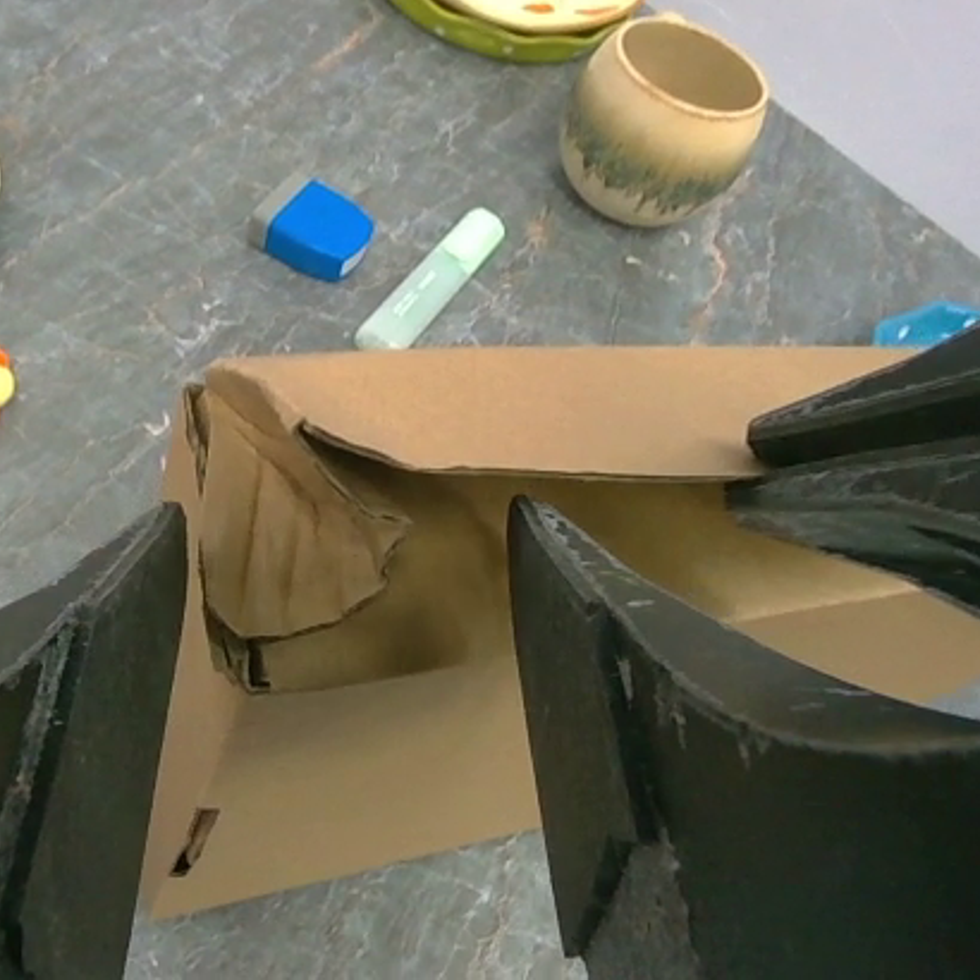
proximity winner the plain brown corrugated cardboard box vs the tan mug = the plain brown corrugated cardboard box
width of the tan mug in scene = 9.7 cm
